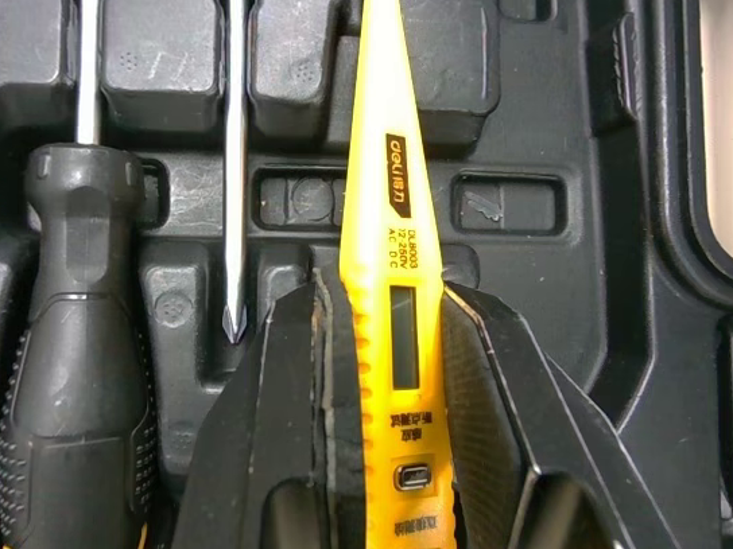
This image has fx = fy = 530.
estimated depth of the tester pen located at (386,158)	9.6 cm.
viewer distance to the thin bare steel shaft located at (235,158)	10.5 cm.
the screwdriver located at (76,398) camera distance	8.7 cm.
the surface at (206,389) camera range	9.8 cm.
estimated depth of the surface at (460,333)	8.2 cm.
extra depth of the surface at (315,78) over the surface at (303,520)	4.5 cm.
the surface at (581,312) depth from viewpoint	12.3 cm.
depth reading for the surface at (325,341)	7.5 cm.
